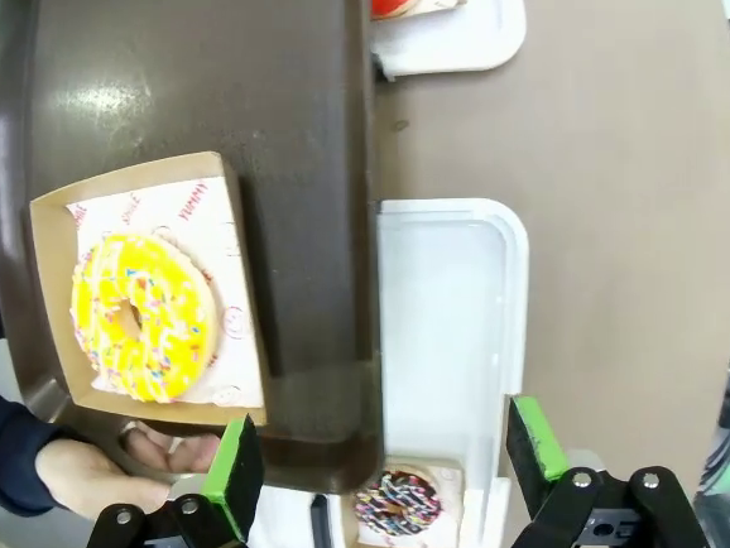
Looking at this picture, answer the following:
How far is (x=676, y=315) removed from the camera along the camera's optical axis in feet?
1.243

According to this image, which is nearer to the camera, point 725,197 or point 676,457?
point 725,197

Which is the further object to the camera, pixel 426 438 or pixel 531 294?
pixel 426 438

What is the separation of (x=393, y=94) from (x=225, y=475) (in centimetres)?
37.5

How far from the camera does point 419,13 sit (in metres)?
0.358

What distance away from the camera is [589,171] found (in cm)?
37.7

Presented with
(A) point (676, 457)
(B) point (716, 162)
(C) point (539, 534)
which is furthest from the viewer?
(A) point (676, 457)

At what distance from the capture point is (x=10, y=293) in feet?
0.934

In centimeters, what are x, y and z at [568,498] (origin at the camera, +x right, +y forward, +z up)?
(4.4, 8.4, -4.9)

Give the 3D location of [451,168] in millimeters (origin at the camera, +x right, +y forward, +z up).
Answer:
(78, 404, 96)

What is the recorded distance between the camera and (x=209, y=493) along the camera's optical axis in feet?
0.315

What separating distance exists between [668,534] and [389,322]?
1.216 ft

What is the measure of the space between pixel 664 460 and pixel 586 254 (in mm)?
262

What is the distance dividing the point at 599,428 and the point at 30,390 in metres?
0.531

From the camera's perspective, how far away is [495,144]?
0.392m

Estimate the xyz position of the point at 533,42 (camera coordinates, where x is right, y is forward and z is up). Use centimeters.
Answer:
(15.5, 36.6, 21.4)

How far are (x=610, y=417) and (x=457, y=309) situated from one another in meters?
0.203

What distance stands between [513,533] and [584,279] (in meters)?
0.306

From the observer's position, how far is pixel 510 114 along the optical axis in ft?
1.258

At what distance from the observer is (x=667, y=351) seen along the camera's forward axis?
0.387 metres

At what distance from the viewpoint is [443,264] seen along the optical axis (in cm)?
41.4

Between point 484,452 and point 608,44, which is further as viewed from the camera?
point 484,452

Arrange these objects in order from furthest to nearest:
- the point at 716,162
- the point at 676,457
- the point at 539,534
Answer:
the point at 676,457 → the point at 716,162 → the point at 539,534
